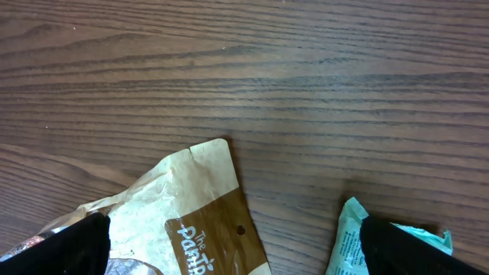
Operator: Along the gripper's pointing direction, how far is the fingertip plane from the brown snack bag located at [200, 212]?
(A) 4 centimetres (B) 2 centimetres (C) 7 centimetres (D) 1 centimetre
Robot: C
Operator: How big is the sideways gap from the hand to the brown snack bag located at [200, 212], and which way?
(A) right: 3 centimetres (B) left: 3 centimetres
Robot: B
